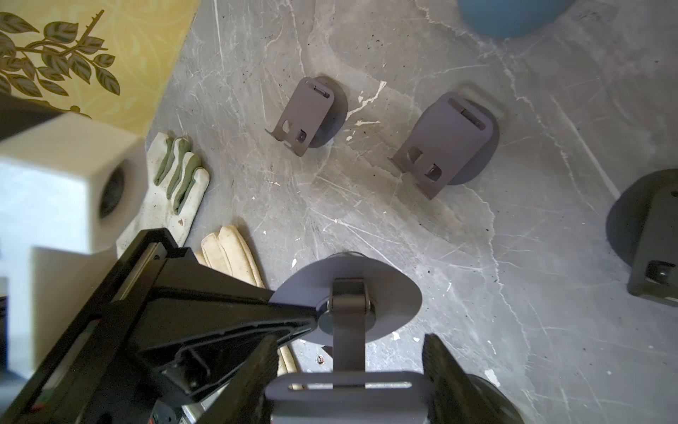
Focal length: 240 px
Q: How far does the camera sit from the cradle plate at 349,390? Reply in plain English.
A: Looks like 8 cm.
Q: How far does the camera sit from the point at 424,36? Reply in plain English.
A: Looks like 27 cm.
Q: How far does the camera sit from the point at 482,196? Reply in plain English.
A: Looks like 23 cm.
